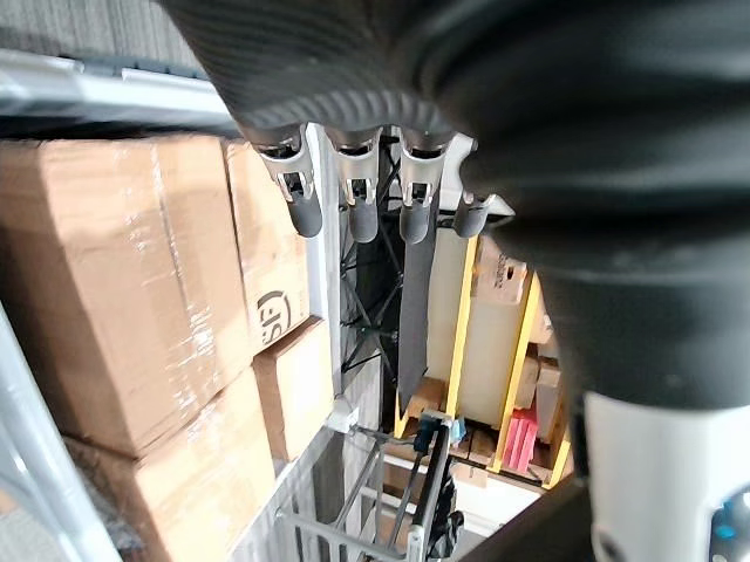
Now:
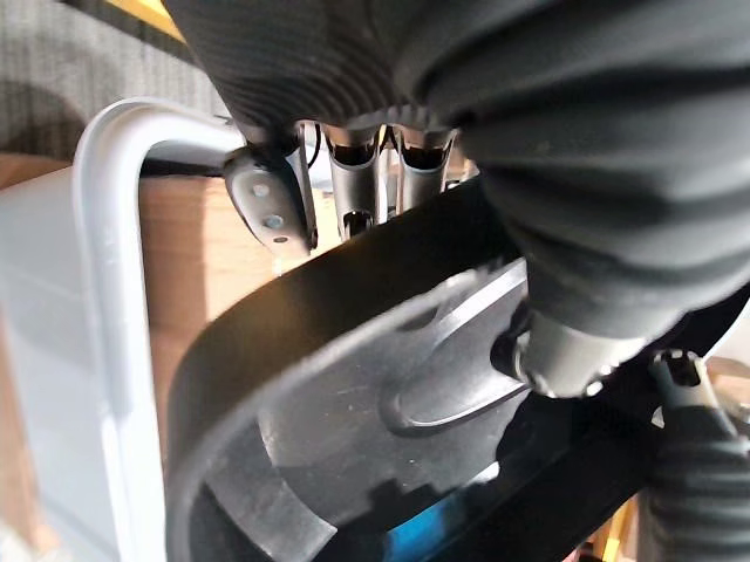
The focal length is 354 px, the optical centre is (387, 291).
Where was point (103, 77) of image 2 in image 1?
out of view
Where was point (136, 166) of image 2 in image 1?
out of view
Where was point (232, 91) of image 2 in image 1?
on the gripper
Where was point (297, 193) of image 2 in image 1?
on the gripper
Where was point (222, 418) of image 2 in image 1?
moved
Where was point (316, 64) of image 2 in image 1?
on the gripper
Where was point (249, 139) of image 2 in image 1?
on the gripper
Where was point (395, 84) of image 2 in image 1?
on the gripper
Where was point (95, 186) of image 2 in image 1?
out of view
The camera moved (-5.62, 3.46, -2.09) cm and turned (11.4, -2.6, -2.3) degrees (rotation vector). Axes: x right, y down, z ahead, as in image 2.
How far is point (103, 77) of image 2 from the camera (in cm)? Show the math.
In image 1: out of view, so can't triangulate
Depth ≈ 61.3 cm
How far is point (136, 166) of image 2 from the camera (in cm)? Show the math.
In image 1: out of view, so can't triangulate
Depth ≈ 22.6 cm
